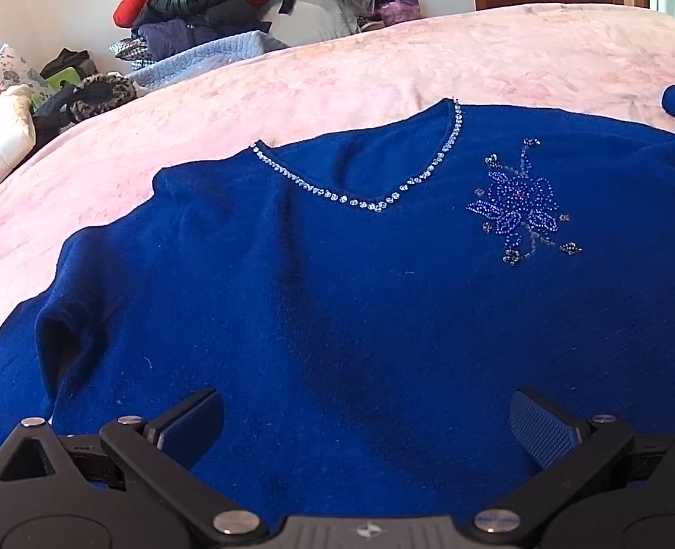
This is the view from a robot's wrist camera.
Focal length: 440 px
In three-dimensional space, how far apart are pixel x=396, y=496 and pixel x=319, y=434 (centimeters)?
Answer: About 4.3 cm.
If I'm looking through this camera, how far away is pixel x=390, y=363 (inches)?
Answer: About 7.6 in.
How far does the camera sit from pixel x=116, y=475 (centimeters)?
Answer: About 8.4 cm.
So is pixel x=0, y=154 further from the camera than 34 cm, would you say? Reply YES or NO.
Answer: YES.
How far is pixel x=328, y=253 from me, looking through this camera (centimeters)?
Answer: About 25.8 cm.
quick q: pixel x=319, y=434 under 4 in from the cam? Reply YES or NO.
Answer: NO.
